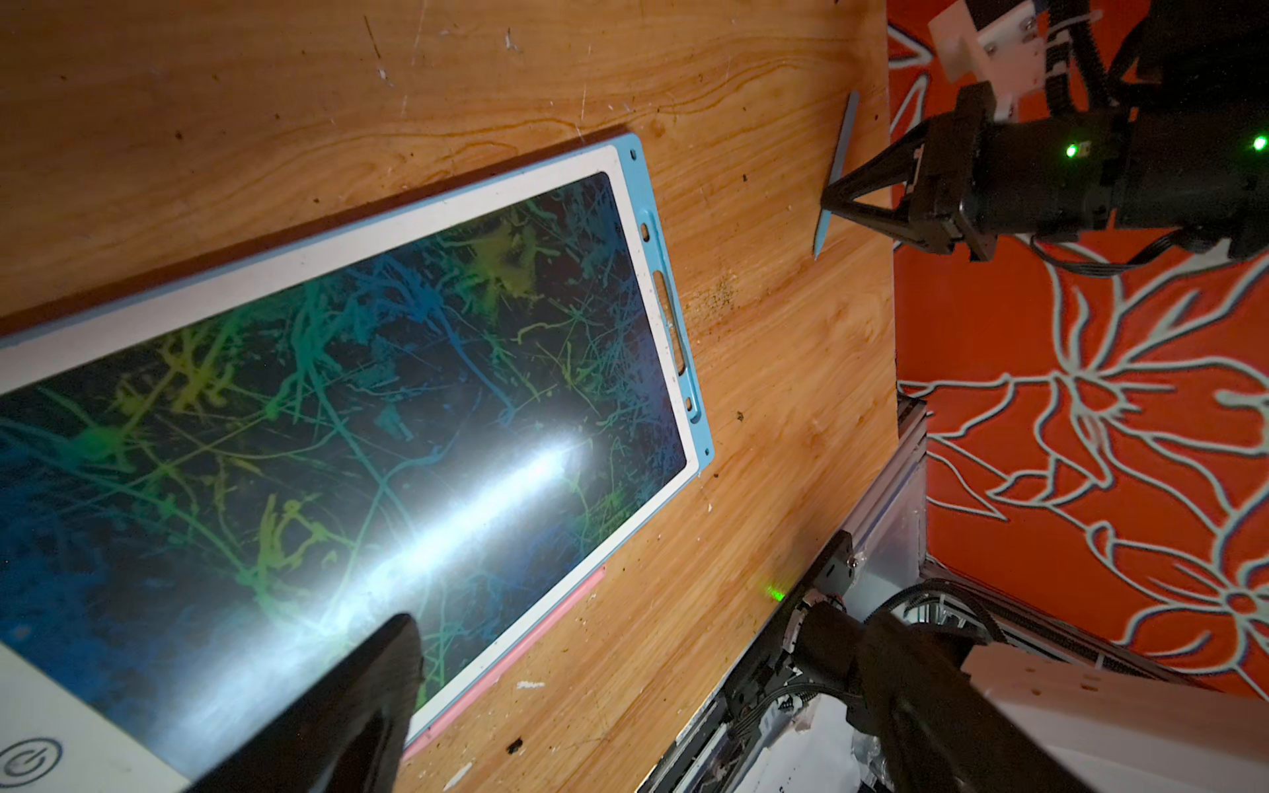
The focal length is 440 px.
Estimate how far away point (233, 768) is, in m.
0.06
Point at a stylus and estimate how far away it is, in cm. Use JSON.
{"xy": [841, 156], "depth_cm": 34.0}
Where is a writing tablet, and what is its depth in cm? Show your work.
Position in the image: (345, 411)
Endpoints: (252, 257), (414, 755)
Apparent size = √((414 - 252)² + (755 - 257)²) = 524 px
Real size ≈ 20.1 cm
Distance = focal length · real size / apparent size = 440 · 20.1 / 524 = 16.9 cm
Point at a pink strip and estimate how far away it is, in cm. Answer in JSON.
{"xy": [542, 628], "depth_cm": 23.1}
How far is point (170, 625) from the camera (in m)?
0.14
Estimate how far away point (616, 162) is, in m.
0.21
